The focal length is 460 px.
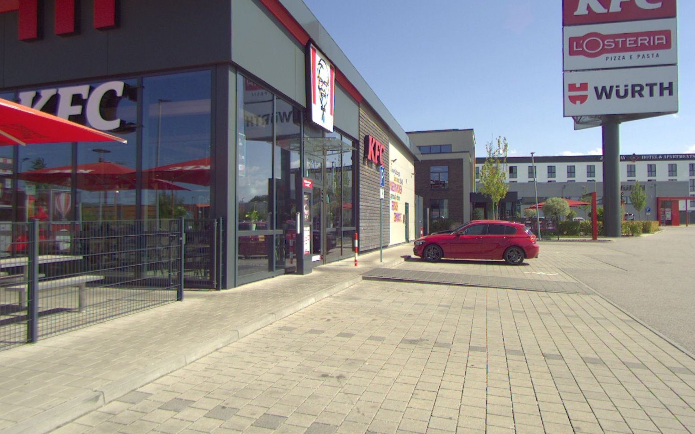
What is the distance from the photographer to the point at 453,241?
15794mm

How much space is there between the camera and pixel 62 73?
31.1ft

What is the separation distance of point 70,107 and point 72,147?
0.79m

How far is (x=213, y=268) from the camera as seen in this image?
8329 millimetres

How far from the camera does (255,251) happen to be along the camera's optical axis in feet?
59.3

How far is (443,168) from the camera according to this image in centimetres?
4053

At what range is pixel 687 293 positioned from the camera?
9.47m

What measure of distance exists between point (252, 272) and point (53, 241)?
11819 millimetres

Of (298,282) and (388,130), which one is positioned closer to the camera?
(298,282)

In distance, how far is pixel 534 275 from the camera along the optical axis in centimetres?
1168

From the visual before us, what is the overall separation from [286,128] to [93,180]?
28.1m

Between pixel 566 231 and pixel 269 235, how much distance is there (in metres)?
33.2

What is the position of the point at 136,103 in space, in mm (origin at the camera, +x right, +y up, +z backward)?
(-4245, 2186, -9077)

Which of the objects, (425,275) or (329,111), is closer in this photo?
(425,275)

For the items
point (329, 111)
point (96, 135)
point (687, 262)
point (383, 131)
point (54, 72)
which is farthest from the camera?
point (383, 131)

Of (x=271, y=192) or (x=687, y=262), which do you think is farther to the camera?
(x=687, y=262)

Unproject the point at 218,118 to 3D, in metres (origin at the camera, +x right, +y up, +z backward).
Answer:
(-2.43, 1.78, -8.48)

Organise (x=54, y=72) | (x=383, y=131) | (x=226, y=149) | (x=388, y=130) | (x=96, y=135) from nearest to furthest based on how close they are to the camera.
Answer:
(x=96, y=135) < (x=226, y=149) < (x=54, y=72) < (x=383, y=131) < (x=388, y=130)

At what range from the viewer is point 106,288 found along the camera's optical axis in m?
8.29

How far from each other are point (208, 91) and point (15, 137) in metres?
3.16

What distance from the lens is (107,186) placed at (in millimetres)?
16286

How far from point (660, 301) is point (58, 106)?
40.1ft

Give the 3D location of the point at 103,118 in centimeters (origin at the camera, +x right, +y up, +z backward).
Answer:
(-485, 188, -898)
